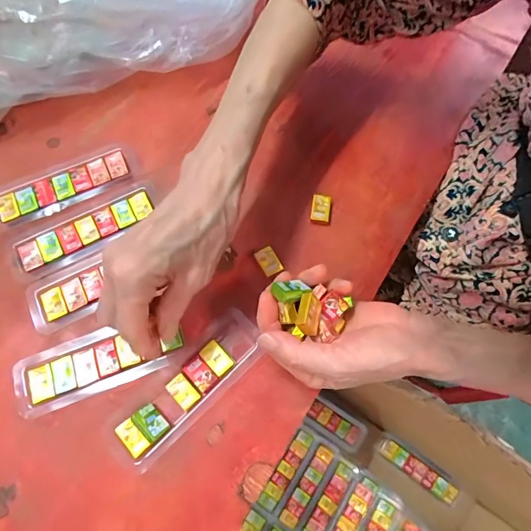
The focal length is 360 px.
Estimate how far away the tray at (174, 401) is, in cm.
27.9
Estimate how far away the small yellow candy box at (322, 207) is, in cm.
33.2
